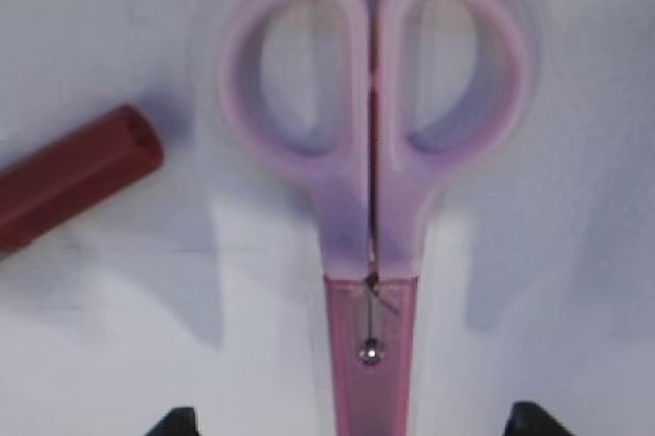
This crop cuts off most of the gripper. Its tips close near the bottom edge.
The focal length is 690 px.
Q1. In the gripper's own frame, what is the left/right and up/down move toward the red glue pen located at column 43, row 200? Round it.
A1. Left by 0.05m; up by 0.04m.

Q2. I want to know how far the red glue pen located at column 43, row 200 is from the camera. Round it.
A2. 0.12m.

